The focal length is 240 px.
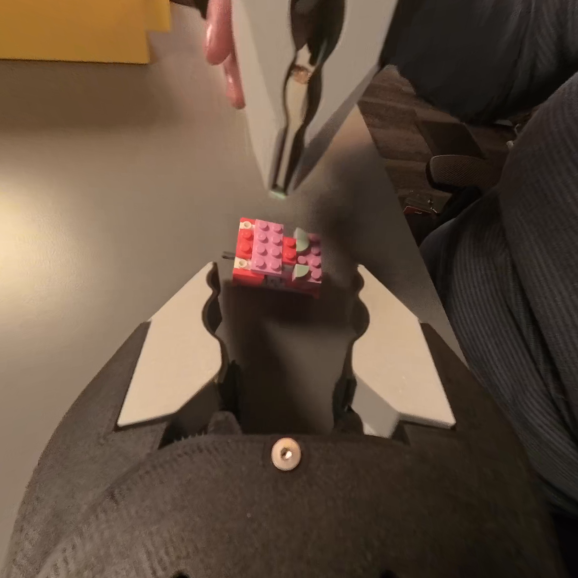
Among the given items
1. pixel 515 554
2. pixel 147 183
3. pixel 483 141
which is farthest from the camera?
pixel 483 141

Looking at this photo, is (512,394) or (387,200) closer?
(512,394)

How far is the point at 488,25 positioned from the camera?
0.20m

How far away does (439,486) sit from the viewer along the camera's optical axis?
1.81 inches

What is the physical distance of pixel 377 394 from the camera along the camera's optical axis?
66mm

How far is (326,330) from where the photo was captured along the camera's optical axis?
0.540ft

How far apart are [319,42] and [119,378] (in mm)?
166

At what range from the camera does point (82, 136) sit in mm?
168

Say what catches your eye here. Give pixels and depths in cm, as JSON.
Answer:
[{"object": "grey table", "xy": [125, 187], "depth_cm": 16.3}, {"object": "yellow box", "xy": [72, 31], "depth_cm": 17.2}]

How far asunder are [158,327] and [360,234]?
173 mm

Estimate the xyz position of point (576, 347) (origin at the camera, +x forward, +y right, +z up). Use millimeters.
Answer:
(139, 165, -34)

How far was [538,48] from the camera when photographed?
0.21 metres

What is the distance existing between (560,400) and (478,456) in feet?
0.55

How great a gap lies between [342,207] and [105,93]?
207 mm

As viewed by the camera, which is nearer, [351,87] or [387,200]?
[351,87]

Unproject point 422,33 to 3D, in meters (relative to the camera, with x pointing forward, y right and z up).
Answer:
(0.199, 0.110, 0.210)

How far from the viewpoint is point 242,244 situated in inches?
5.15

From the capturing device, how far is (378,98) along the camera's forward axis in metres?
1.63
